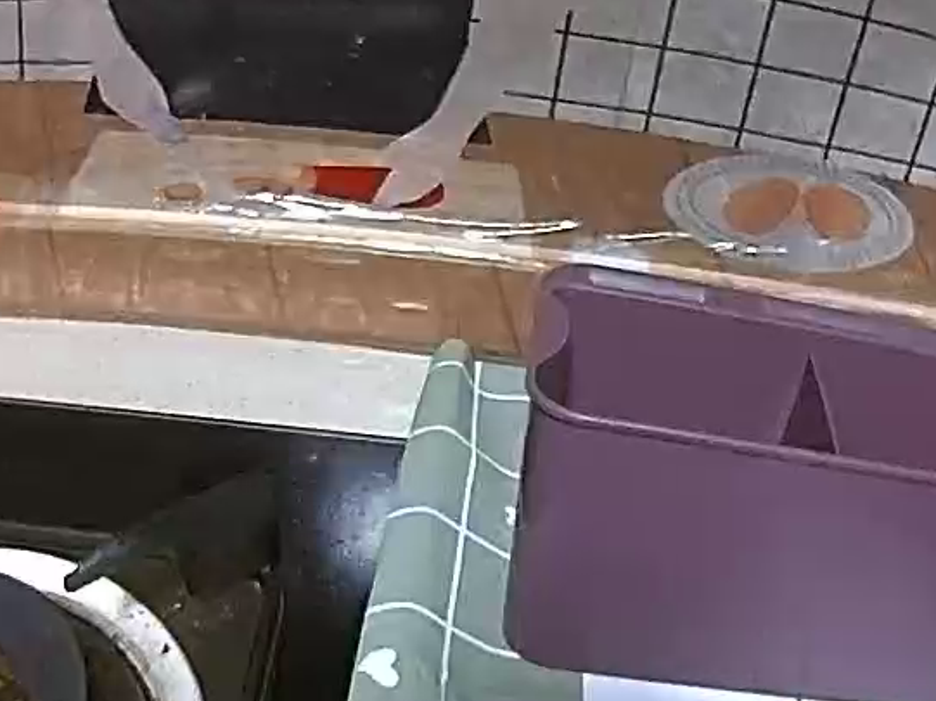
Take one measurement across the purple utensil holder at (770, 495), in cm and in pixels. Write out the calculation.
Physical size ≈ 13.7 cm
Opposite edges: (783, 694), (836, 308)
Size in pixels = √((836 - 783)² + (694 - 308)²) = 390 px
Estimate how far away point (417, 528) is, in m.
0.378
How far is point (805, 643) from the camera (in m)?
0.354
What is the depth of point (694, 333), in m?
0.363
